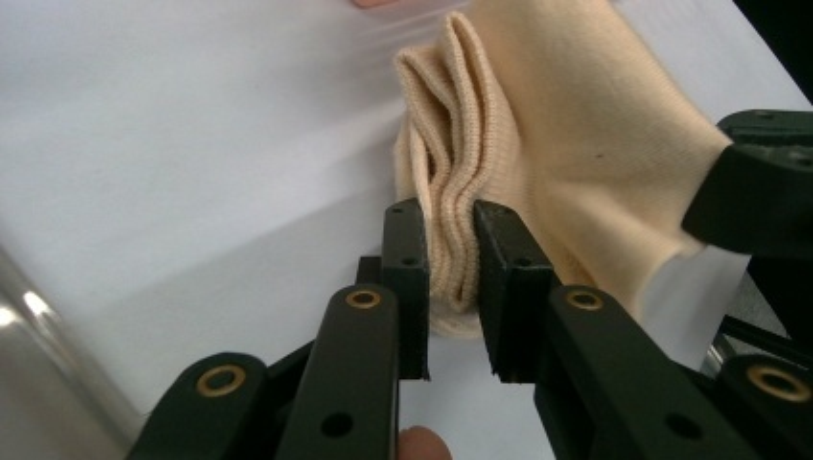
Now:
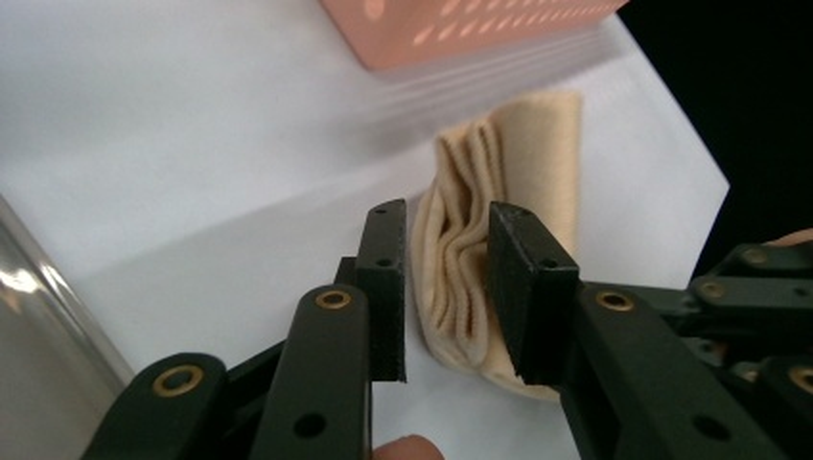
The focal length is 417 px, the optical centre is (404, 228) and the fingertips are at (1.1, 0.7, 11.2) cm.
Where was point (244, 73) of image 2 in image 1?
[212, 20]
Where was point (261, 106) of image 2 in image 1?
[233, 55]
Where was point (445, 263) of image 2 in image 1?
[440, 212]
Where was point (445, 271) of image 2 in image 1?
[440, 221]
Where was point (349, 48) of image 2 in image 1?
out of view
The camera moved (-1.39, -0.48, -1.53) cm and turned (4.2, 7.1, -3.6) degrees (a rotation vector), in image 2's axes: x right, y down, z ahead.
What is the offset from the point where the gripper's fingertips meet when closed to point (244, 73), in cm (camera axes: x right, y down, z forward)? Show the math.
Match in image 1: (212, 20)
Lens distortion: small
Corrected for the turn = (212, 20) rotated by (-4.2, -7.1, 3.6) degrees = (167, 31)
Shift in x = 167 - 244 = -77 px
Pixels from centre = 167 - 404 = -237 px
Depth = (focal length * move right - pixels from centre * move ahead) / shift = (417 * (-1.39) - (-237) * (-1.53)) / (-77) = (-579.63 - 362.61) / (-77) = -942.24 / (-77) = 12.2 cm
Right of the camera = (x - centre x) * depth / focal length = (244 - 404) * 12.2 / 417 = -4.7 cm
Down from the camera = (y - centre y) * depth / focal length = (73 - 228) * 12.2 / 417 = -4.5 cm
From the fingertips = (right, down, depth) - fingertips = (-4.7, -4.5, 12.2) - (1.1, 0.7, 11.2) = (-5.8, -5.2, 1.0) cm
Would closing now pinch that exact spot? no
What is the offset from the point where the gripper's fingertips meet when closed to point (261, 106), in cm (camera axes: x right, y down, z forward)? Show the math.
Match in image 1: (233, 55)
Lens distortion: small
Corrected for the turn = (233, 55) rotated by (-4.2, -7.1, 3.6) degrees = (186, 69)
Shift in x = 186 - 261 = -75 px
Pixels from centre = 186 - 404 = -218 px
Depth = (focal length * move right - pixels from centre * move ahead) / shift = (417 * (-1.39) - (-218) * (-1.53)) / (-75) = (-579.63 - 333.54) / (-75) = -913.17 / (-75) = 12.2 cm
Right of the camera = (x - centre x) * depth / focal length = (261 - 404) * 12.2 / 417 = -4.2 cm
Down from the camera = (y - centre y) * depth / focal length = (106 - 228) * 12.2 / 417 = -3.6 cm
From the fingertips = (right, down, depth) - fingertips = (-4.2, -3.6, 12.2) - (1.1, 0.7, 11.2) = (-5.3, -4.3, 1.0) cm
Would closing now pinch that exact spot? no
